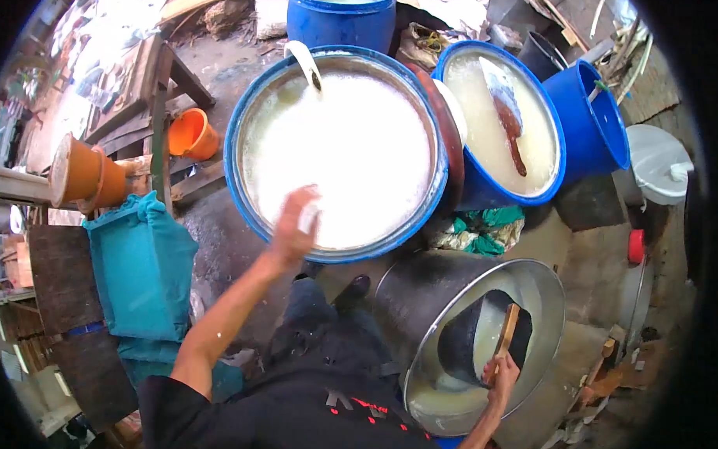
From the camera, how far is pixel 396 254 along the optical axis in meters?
1.474

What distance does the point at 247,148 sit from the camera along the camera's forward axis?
0.607m

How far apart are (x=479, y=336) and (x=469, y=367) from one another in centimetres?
11.5

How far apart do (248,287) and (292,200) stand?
0.168 metres

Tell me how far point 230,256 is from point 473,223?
149.7 cm

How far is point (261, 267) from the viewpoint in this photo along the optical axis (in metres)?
0.386

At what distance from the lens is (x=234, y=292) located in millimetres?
346

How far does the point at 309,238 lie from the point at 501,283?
0.773 metres

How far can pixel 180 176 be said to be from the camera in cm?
144.5

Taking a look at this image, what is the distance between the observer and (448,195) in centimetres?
73.1

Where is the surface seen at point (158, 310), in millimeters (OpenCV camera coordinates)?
(-720, 315, 593)

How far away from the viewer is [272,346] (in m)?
0.395

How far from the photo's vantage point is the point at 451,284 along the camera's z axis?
0.767m

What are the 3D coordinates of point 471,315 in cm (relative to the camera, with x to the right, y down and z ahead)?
(31.4, 24.9, 57.3)

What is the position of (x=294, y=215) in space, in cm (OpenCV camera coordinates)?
(-10.6, -1.4, 38.3)

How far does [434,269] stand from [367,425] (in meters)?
0.822

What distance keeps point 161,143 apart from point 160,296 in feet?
2.621

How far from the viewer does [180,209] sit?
1.291 metres
